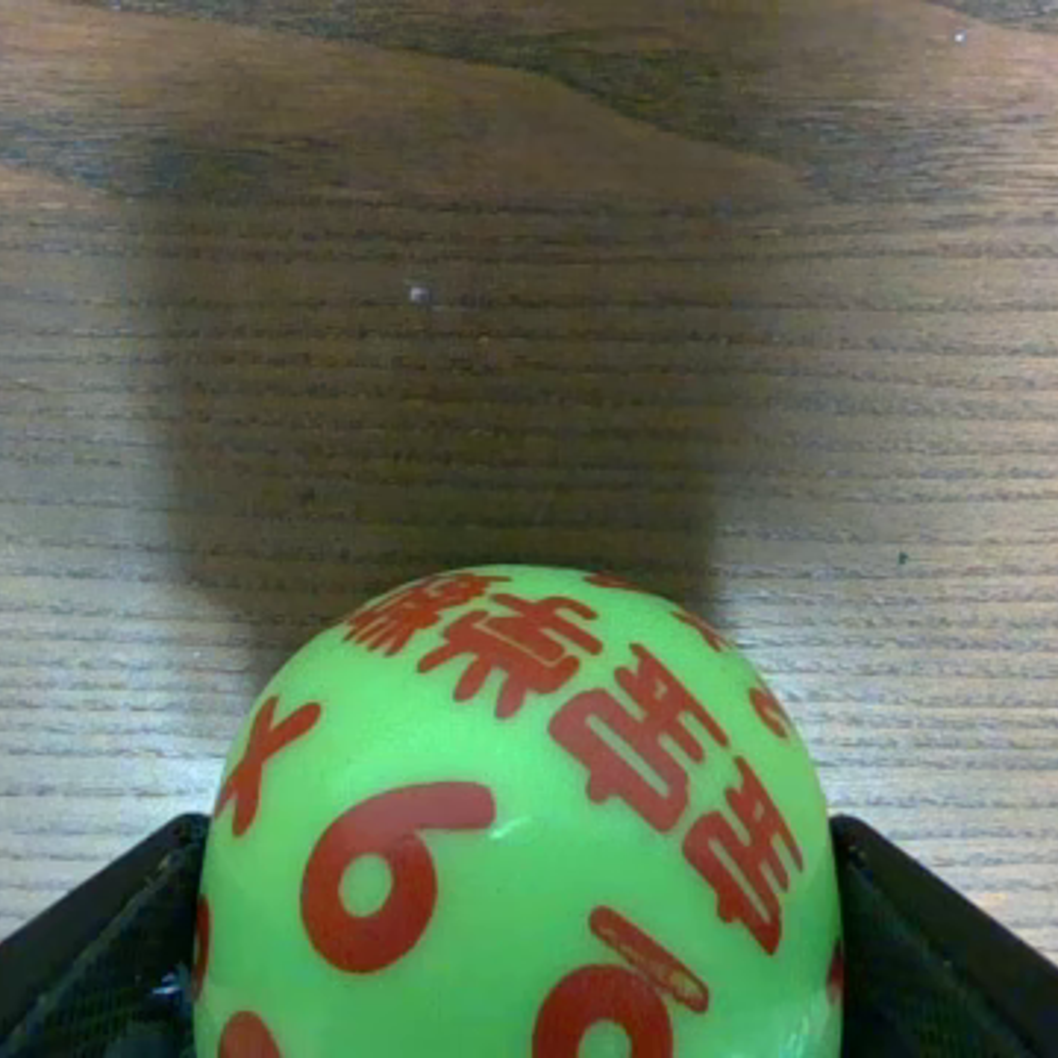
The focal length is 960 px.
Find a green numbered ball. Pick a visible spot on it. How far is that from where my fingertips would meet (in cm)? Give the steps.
Where the fingertips would meet: at (496, 868), depth ≈ 9.5 cm
Green numbered ball: at (518, 871), depth ≈ 7.0 cm
Forward = object depth - fingertip depth = 7.0 - 9.5 = -2.5 cm
Right of the fingertips ≈ 0.2 cm
Down from the fingertips ≈ -0.9 cm
Straight-line distance = sqrt(forward^2 + right^2 + down^2) = sqrt((-2.5)^2 + 0.2^2 + (-0.9)^2) = 2.7 cm
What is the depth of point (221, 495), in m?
0.121
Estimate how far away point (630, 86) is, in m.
0.113
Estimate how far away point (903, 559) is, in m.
0.129
